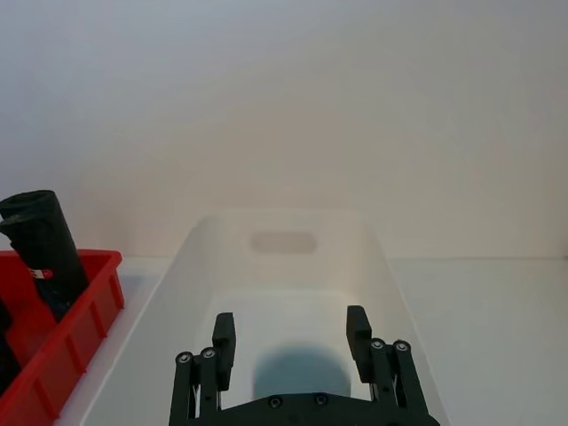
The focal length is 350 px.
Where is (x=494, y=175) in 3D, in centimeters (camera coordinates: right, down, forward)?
(28.1, -5.1, 45.9)

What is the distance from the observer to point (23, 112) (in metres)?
0.437

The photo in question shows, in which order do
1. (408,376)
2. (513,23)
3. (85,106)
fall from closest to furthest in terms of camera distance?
(408,376) → (513,23) → (85,106)

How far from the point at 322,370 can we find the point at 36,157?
45.2 centimetres

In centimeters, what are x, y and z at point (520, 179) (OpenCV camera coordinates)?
(31.6, -4.5, 46.0)

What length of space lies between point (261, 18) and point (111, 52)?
179 mm

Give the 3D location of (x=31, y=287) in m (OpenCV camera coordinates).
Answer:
(-0.314, 0.092, 0.432)

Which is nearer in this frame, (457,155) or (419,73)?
(419,73)

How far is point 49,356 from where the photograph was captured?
0.933ft

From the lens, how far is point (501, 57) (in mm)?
393

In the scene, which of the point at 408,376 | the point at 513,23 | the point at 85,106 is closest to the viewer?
the point at 408,376

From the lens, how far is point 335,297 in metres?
0.426

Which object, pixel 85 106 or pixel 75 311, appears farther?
pixel 85 106

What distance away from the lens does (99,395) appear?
0.648 ft

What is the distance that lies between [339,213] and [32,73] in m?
0.402

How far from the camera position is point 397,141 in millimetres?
442

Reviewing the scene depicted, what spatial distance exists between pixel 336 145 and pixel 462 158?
0.541 ft

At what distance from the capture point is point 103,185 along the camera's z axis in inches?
19.00

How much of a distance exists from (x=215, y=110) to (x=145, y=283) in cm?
25.1

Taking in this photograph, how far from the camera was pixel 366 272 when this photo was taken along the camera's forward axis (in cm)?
37.0

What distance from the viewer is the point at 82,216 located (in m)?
0.505

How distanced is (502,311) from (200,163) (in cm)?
41.7

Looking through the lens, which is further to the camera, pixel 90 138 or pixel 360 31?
pixel 90 138
